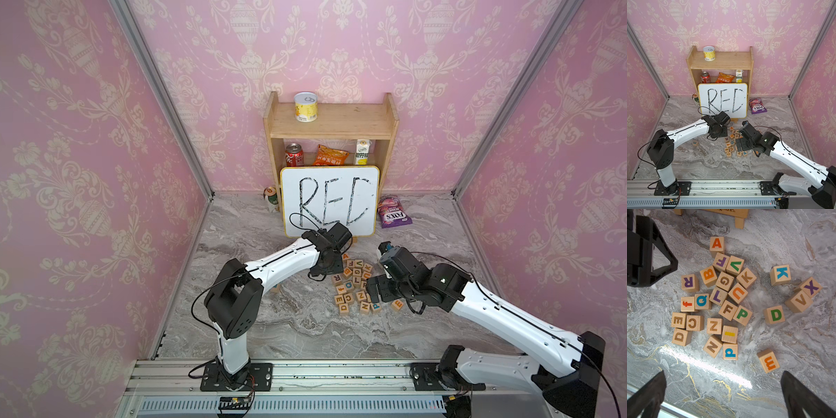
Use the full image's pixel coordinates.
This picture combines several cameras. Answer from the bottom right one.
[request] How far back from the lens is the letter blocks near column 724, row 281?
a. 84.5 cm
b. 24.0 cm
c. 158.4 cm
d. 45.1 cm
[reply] b
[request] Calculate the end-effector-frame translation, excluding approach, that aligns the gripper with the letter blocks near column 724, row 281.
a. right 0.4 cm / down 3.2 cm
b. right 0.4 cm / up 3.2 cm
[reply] b
